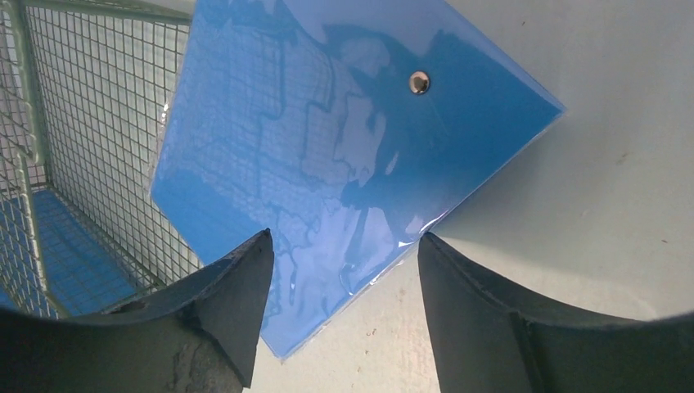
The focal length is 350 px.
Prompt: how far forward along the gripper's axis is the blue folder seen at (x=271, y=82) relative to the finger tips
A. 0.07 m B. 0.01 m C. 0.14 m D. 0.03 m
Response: A

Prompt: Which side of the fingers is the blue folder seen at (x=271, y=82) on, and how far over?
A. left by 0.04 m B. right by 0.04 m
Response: A

